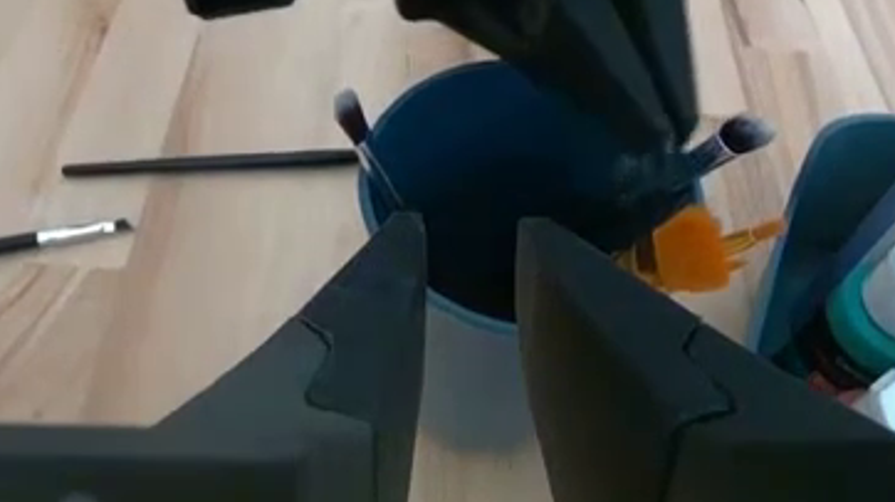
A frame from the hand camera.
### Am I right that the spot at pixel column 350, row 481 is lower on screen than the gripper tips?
yes

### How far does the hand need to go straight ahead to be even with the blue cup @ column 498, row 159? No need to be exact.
about 5 inches

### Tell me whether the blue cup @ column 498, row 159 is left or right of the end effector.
right

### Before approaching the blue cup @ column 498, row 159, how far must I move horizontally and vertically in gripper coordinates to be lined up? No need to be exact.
1 inch to the right and 1 inch down

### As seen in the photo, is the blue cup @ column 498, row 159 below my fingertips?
no

